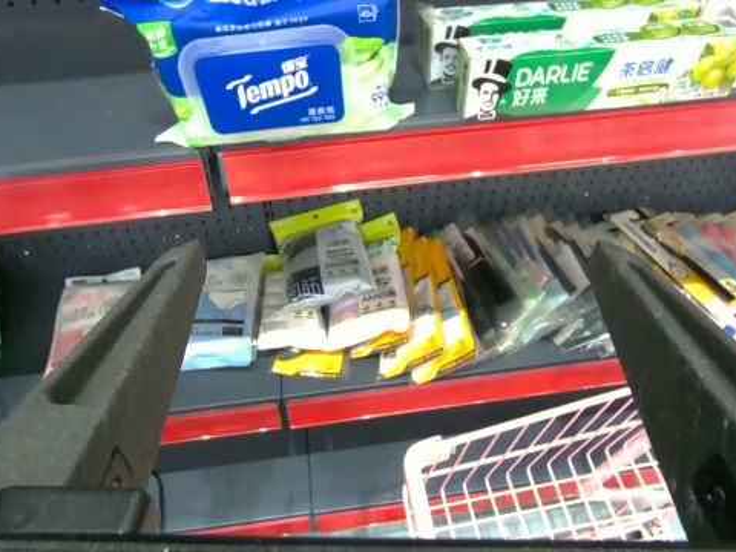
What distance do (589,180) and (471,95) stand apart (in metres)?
0.54

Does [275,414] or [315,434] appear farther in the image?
[315,434]

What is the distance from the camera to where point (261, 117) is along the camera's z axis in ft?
1.19

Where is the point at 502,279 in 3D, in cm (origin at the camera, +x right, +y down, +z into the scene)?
(19.6, 0.6, 76.3)

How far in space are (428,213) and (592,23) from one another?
462mm

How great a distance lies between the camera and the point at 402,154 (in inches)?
15.68

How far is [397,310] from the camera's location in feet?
2.30

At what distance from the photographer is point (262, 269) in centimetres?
82.1

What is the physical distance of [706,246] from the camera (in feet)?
2.68

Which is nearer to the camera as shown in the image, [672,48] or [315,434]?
[672,48]

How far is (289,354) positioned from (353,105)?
45.1 centimetres

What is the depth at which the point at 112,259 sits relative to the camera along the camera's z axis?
0.83 m

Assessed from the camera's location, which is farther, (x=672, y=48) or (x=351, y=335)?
(x=351, y=335)

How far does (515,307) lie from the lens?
2.398 feet

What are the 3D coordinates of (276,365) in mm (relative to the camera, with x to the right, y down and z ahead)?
(-133, 129, 728)

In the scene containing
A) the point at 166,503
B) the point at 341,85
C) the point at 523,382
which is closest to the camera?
the point at 341,85

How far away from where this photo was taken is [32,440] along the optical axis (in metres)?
0.07

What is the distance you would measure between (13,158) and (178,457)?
0.81 meters

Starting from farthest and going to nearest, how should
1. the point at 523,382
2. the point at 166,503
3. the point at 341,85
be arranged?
the point at 166,503
the point at 523,382
the point at 341,85

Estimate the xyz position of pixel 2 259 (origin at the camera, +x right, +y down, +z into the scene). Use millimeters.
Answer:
(-591, -26, 802)

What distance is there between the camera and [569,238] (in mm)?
821

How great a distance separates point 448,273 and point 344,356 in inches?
7.88

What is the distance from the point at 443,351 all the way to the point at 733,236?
0.53 metres
